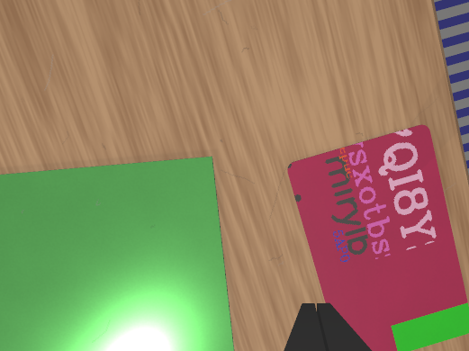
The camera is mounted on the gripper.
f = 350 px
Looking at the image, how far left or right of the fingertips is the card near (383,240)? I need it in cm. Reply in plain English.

2.9 centimetres to the right, approximately.

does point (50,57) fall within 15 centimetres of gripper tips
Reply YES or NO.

YES.

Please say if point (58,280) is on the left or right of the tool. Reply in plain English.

I'm going with left.

